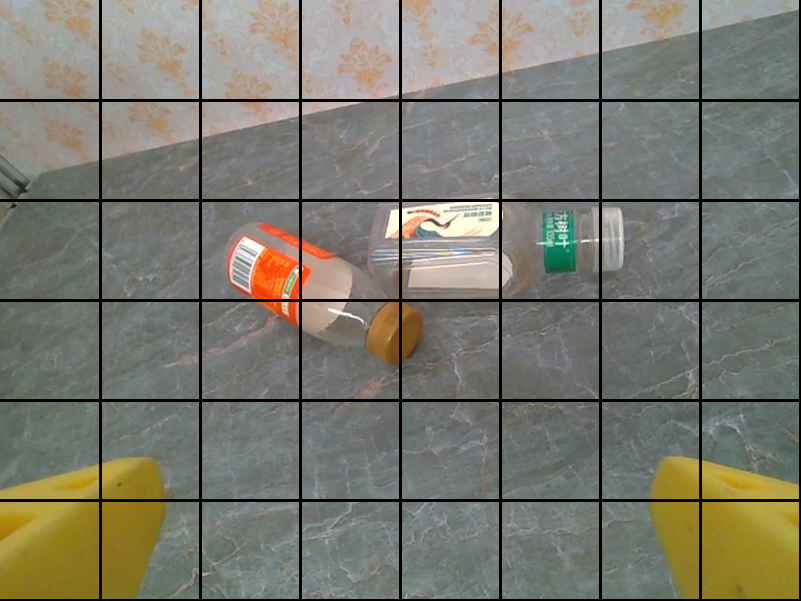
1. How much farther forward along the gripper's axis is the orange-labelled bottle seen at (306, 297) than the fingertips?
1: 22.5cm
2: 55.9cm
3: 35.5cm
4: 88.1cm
1
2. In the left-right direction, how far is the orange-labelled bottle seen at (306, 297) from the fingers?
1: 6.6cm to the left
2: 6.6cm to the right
1
